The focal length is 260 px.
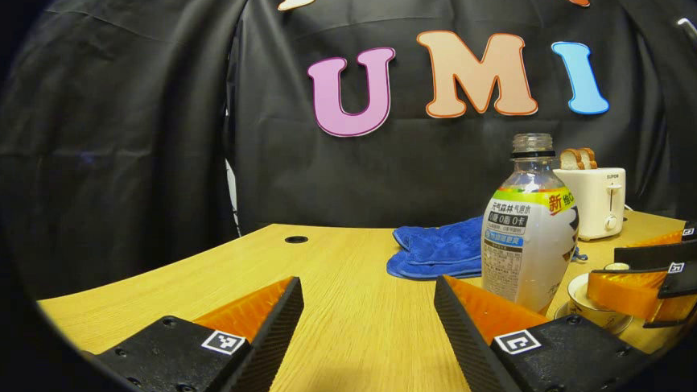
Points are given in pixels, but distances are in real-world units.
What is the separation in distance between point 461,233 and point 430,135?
1.092 ft

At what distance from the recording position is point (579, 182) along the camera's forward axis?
36.0 cm

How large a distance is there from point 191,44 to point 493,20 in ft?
3.502

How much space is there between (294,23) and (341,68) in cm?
32.6

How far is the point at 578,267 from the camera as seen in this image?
0.262 m

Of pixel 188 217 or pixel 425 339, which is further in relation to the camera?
pixel 188 217

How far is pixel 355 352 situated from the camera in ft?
0.690

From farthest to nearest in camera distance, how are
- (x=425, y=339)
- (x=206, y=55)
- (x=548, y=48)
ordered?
1. (x=206, y=55)
2. (x=548, y=48)
3. (x=425, y=339)

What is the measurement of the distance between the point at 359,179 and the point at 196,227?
0.603m

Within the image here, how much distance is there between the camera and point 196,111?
0.746 meters

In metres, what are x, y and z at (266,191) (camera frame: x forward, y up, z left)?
(0.801, 0.013, 0.264)

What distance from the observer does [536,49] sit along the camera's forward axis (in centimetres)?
53.0

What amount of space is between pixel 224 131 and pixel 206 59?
0.324 metres

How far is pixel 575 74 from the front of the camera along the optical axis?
18.65 inches

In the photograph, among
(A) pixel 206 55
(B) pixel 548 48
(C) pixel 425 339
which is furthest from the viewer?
(A) pixel 206 55

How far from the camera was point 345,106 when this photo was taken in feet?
2.369

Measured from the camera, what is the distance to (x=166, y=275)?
36.4cm

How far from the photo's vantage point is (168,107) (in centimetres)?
66.1

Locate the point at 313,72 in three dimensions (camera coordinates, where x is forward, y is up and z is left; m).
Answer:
(0.735, 0.448, 0.122)

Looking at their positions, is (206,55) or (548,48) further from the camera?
(206,55)

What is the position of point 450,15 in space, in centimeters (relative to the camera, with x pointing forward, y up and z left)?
(58.6, 65.3, -31.8)

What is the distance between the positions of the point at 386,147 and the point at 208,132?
625 mm

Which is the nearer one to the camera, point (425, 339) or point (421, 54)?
point (425, 339)
